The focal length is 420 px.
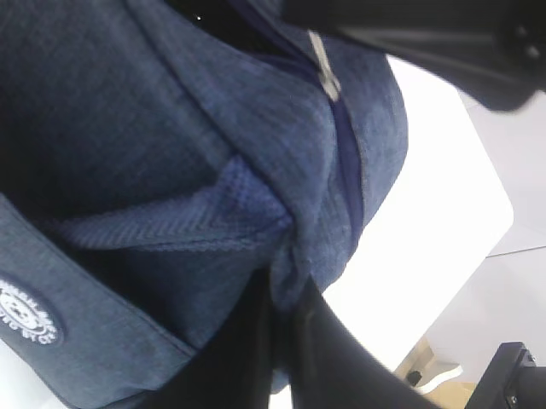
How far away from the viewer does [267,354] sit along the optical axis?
0.077 m

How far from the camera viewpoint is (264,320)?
91 mm

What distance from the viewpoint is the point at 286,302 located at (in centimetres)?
10.2

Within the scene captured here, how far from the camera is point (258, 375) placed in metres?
0.070

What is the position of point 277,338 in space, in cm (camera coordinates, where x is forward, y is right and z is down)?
(10.1, 0.1, 3.5)

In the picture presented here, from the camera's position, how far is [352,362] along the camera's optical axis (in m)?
0.074

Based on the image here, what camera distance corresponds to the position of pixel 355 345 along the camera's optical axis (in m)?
0.080

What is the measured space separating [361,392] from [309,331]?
2.2cm

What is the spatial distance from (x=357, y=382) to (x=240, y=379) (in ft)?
0.062

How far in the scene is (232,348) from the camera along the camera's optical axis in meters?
0.079

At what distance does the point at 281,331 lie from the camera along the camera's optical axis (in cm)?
10.2

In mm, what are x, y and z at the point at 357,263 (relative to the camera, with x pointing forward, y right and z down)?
(318, 62, 54)

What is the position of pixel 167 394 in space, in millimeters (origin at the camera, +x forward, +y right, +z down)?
(64, -16, 31)

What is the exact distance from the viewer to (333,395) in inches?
2.49
